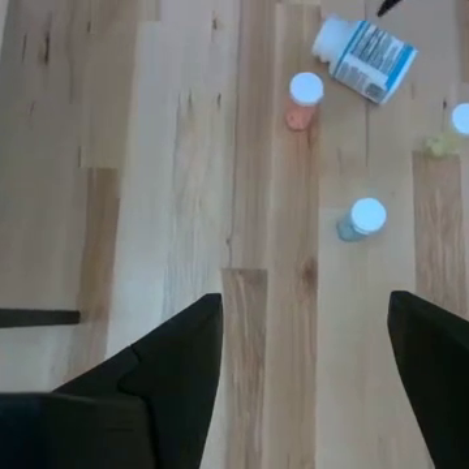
To give the small bottle @ (360, 223) more sideways clearance from the white cap @ (467, 116), which way should the small bottle @ (360, 223) be slid in the image, right or left?
=> left
Where, right or left, would the white cap @ (467, 116) be in a top-bottom flipped copy of the picture?
=> right
